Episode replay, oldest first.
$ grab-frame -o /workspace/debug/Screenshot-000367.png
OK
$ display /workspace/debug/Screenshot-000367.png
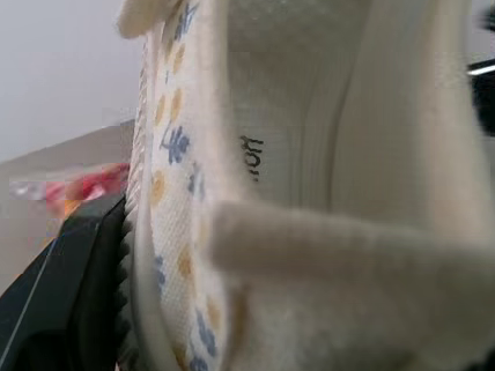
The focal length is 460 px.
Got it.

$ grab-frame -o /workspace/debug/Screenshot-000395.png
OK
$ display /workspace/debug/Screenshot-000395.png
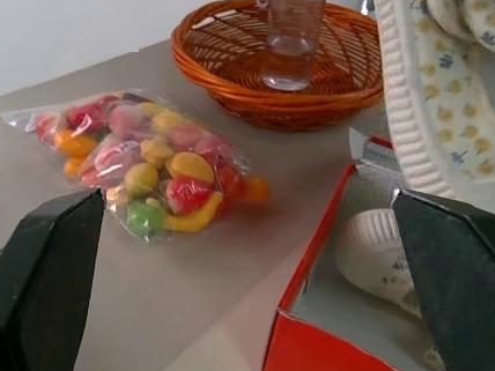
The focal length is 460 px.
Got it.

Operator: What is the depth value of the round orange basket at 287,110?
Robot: 416 mm
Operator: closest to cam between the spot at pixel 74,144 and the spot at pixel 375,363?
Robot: the spot at pixel 375,363
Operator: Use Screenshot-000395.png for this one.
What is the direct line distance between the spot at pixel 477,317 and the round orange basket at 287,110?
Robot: 352 mm
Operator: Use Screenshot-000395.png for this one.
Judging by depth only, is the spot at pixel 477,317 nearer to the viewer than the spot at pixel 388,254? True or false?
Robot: true
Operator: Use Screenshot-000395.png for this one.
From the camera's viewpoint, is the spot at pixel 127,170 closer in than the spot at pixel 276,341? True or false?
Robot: false
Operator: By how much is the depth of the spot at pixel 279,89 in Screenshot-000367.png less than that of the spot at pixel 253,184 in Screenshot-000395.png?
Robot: 262 mm
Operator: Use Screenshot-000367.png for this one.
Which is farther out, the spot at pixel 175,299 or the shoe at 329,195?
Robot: the shoe at 329,195
